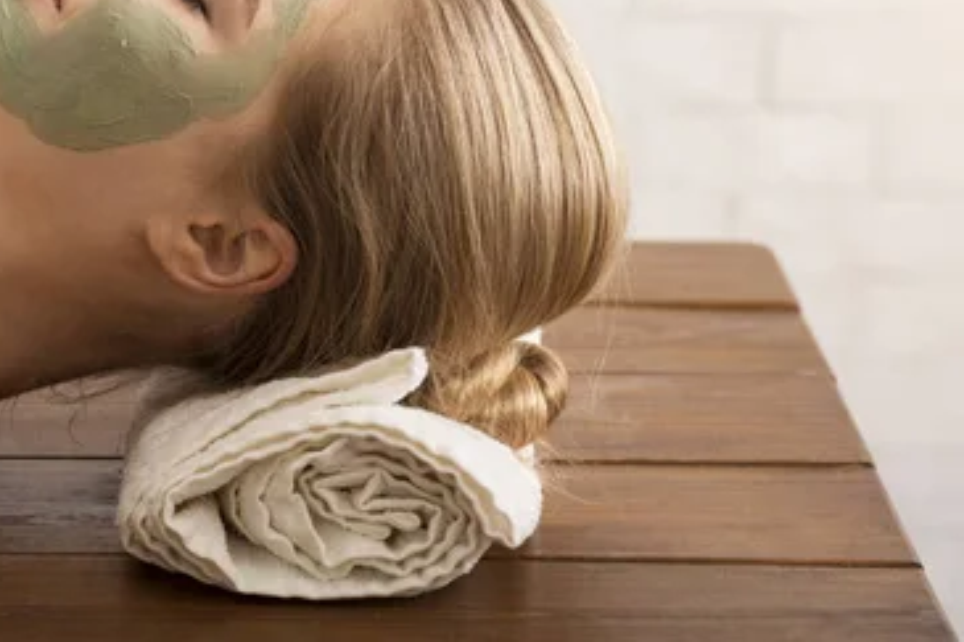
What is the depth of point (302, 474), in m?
1.442
